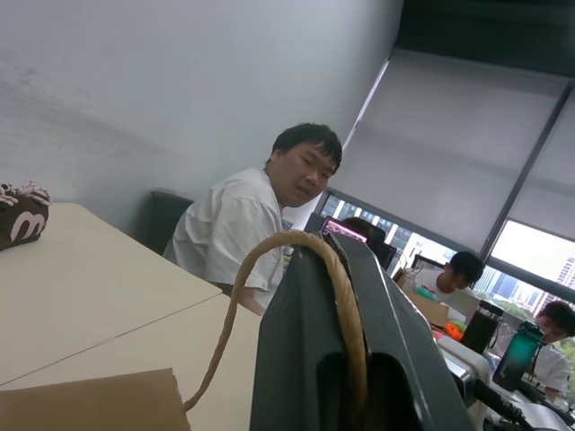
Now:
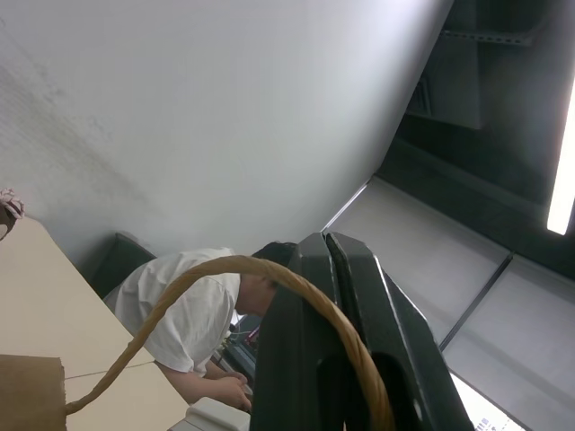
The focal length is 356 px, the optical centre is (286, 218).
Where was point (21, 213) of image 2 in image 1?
[48, 199]
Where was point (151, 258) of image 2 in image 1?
[189, 203]
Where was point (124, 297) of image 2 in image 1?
[179, 246]
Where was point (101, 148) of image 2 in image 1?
[99, 113]
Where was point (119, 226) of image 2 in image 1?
[151, 184]
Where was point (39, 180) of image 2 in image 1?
[56, 164]
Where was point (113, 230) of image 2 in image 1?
[147, 189]
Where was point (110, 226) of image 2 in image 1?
[142, 187]
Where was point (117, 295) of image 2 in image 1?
[173, 247]
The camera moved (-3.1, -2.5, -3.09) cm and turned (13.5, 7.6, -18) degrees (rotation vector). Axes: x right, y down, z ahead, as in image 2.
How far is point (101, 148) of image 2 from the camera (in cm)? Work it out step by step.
Match in image 1: (99, 113)
Lens distortion: small
Corrected for the turn = (99, 113) rotated by (-13.5, -7.6, 18) degrees = (79, 134)
Shift in x = 79 - 101 = -22 px
Pixels from centre = 79 - 286 = -207 px
Depth = (focal length * move right - pixels from centre * move ahead) / shift = (356 * (-3.1) - (-207) * (-3.09)) / (-22) = (-1103.6 - 639.63) / (-22) = -1743.23 / (-22) = 79.2 cm
